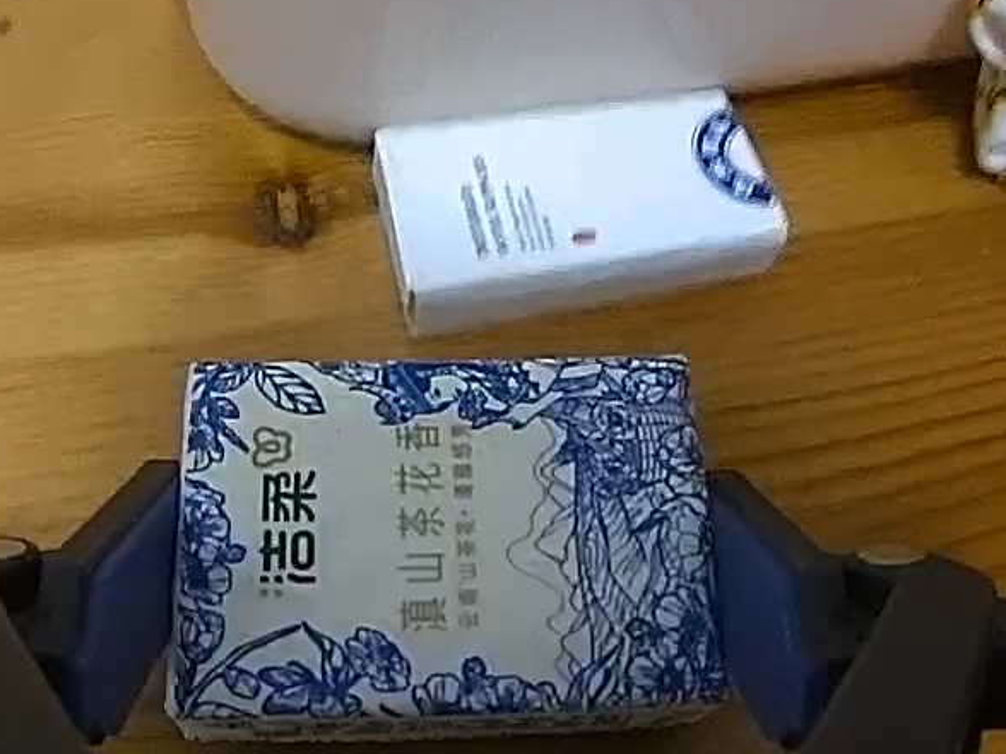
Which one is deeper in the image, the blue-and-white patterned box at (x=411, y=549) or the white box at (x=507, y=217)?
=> Of the white box at (x=507, y=217) and the blue-and-white patterned box at (x=411, y=549), the one farther from the camera is the white box.
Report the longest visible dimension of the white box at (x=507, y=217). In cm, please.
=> The physical length of the white box at (x=507, y=217) comes to roughly 6.0 cm.
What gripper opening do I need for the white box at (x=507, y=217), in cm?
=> For the white box at (x=507, y=217), the width is 3.2 cm.
